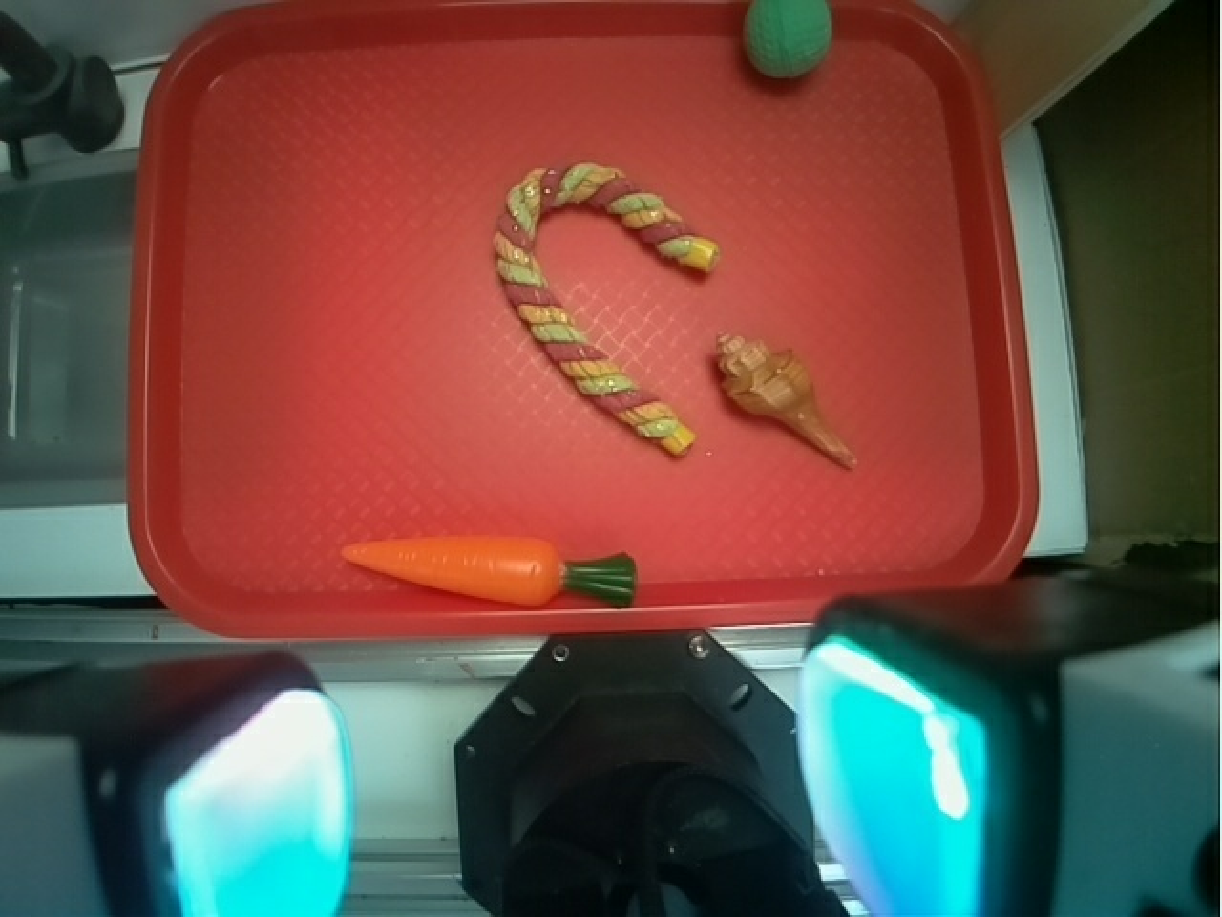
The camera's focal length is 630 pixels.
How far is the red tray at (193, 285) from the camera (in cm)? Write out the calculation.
Physical size ≈ 41.1 cm
Edges: (132, 319), (1020, 319)
Size in the image = 1020 - 132 = 888 px
Depth = focal length * physical size / size in the image = 630 * 41.1 / 888 = 29.2 cm
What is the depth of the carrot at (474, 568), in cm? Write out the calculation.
Physical size ≈ 12.7 cm
Edges: (346, 559), (637, 580)
Size in the image = sqrt((637 - 346)^2 + (580 - 559)^2) = 292 px
Depth = focal length * physical size / size in the image = 630 * 12.7 / 292 = 27.4 cm
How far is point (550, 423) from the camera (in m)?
0.290
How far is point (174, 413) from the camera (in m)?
0.282
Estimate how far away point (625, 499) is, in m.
0.289
